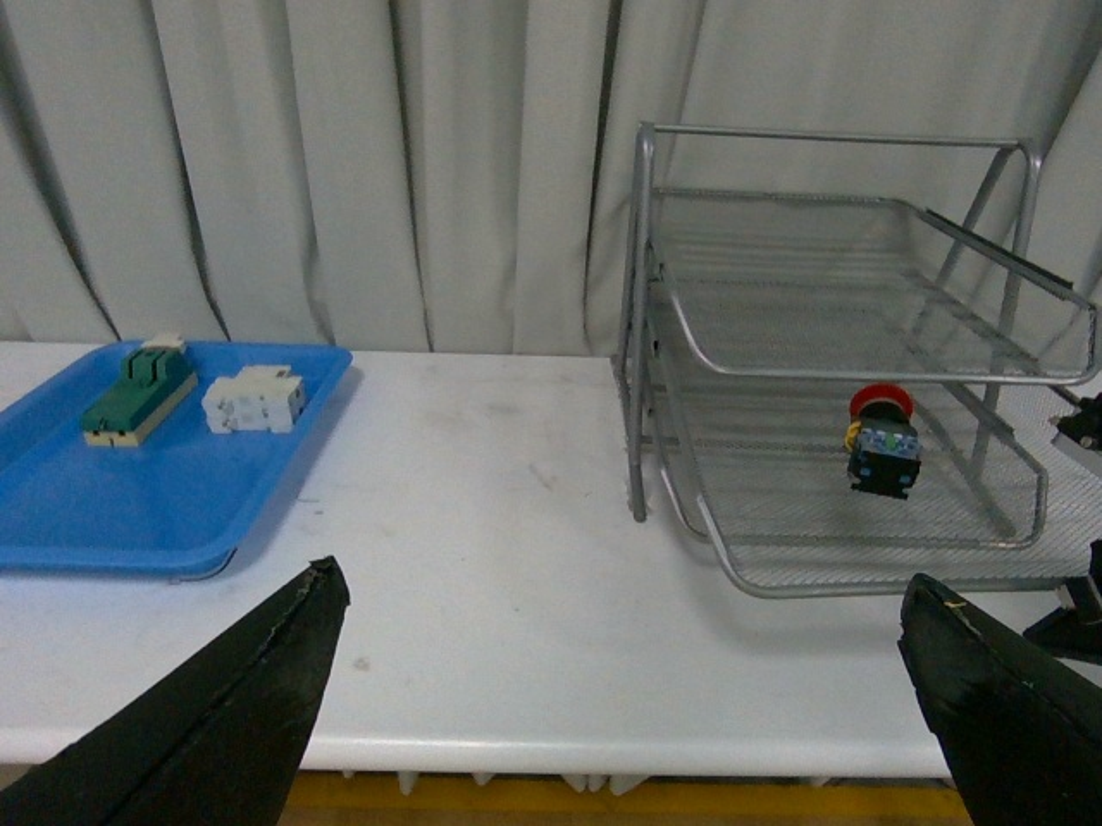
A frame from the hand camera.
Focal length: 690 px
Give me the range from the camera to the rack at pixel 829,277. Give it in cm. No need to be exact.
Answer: 68
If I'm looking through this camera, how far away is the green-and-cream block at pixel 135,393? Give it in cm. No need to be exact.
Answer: 61
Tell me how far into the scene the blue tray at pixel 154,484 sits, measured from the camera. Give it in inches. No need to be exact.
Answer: 21
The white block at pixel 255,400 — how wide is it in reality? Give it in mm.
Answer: 85
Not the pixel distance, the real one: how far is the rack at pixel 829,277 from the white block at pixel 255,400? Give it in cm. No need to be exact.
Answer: 55
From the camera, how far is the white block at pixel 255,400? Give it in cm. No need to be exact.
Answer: 58
